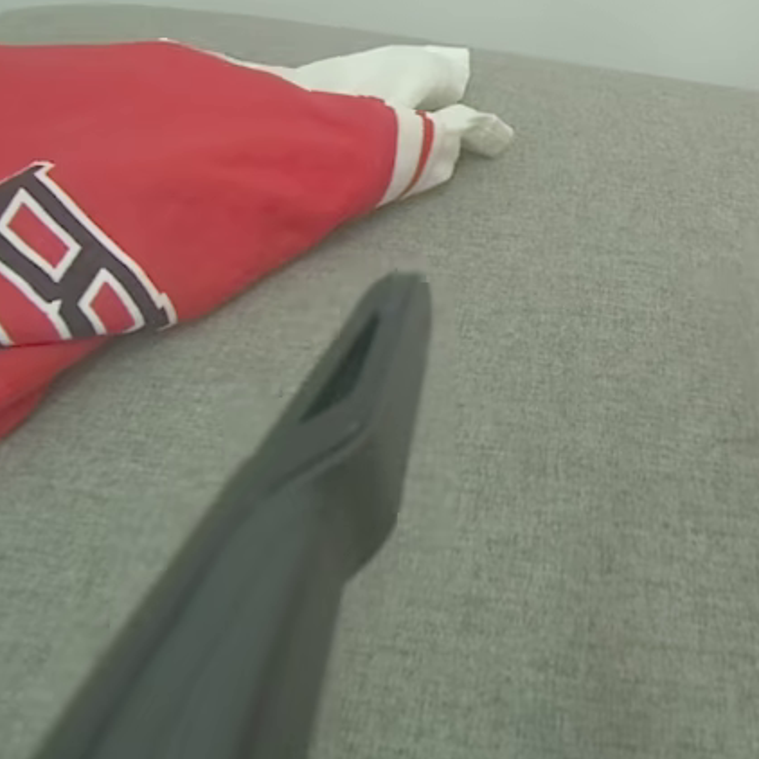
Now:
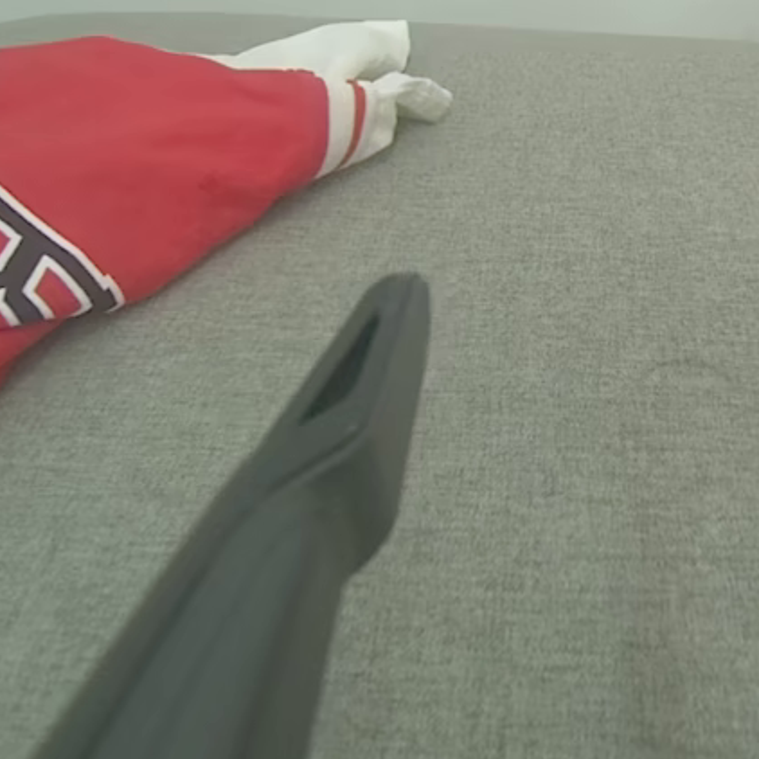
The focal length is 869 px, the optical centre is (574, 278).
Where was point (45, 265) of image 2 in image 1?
[103, 278]
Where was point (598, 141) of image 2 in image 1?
[657, 193]
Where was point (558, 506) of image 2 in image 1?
[613, 584]
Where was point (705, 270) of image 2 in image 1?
out of view
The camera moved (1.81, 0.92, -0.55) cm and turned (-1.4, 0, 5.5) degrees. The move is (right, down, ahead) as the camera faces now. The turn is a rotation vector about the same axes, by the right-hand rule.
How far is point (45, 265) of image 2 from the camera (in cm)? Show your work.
Same point in image 1: (103, 278)
Lens distortion: too large to triangulate
Estimated depth ≈ 21.3 cm
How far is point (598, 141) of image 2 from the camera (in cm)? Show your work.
Same point in image 1: (657, 193)
Lens distortion: small
Corrected for the turn = (657, 193) rotated by (1.4, 0, -5.5) degrees = (648, 164)
Shift in x = 648 - 598 = 50 px
Pixels from centre = 648 - 574 = 74 px
Depth = (focal length * move right - pixels from centre * move ahead) / shift = (869 * 1.81 - 74 * (-0.55)) / 50 = (1572.89 - (-40.7)) / 50 = 1613.59 / 50 = 32.3 cm
